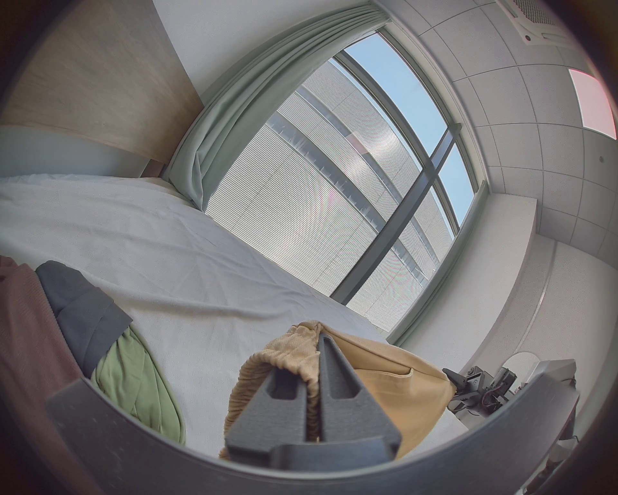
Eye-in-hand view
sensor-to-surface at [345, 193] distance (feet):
4.1
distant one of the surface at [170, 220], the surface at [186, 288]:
surface at [170, 220]
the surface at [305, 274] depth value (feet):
4.3
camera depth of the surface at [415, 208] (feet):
4.5
